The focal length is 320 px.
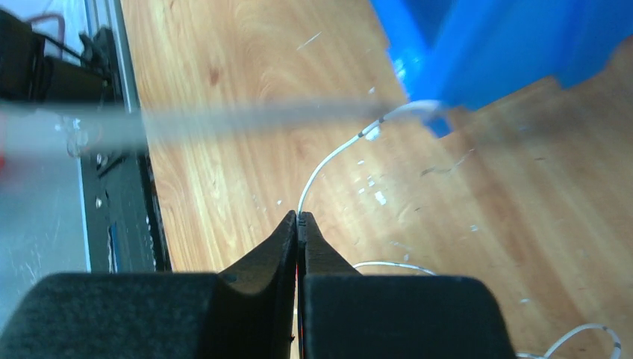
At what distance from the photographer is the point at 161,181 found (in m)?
0.33

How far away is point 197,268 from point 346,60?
0.21 m

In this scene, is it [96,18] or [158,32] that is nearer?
[158,32]

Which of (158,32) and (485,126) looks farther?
(158,32)

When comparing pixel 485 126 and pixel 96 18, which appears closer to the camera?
pixel 485 126

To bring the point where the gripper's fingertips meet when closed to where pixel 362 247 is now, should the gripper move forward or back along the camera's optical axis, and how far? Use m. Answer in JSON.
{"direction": "forward", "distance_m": 0.052}

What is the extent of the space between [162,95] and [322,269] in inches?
12.96

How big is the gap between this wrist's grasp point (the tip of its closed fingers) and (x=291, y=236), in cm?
4.0

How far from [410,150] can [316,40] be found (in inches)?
4.48

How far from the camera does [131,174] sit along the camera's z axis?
35.4 centimetres

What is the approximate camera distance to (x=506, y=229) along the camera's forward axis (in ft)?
0.53

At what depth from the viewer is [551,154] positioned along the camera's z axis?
0.508ft

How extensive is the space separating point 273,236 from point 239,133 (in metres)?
0.18

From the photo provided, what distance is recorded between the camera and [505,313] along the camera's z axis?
0.16m

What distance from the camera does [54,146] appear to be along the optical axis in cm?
48.1

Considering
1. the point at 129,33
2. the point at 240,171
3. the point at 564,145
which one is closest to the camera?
the point at 564,145

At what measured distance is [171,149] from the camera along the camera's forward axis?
323mm

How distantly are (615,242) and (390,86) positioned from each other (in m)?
0.14

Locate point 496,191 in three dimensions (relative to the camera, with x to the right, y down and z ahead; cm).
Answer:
(9.5, 0.7, 16.5)

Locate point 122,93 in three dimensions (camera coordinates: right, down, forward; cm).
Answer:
(-23.5, -10.3, 39.1)

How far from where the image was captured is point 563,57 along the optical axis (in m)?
0.13

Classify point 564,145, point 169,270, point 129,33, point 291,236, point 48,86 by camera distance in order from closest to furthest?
1. point 291,236
2. point 564,145
3. point 169,270
4. point 48,86
5. point 129,33

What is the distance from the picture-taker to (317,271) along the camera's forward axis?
3.16 inches

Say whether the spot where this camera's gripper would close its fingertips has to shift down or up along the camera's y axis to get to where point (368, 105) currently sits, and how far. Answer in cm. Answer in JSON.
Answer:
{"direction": "up", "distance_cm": 6.7}

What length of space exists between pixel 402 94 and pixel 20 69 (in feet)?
1.18

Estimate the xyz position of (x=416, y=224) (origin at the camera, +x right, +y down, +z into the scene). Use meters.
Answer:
(0.060, 0.027, 0.185)

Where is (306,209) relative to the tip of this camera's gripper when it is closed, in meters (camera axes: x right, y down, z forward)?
(0.001, 0.003, 0.078)
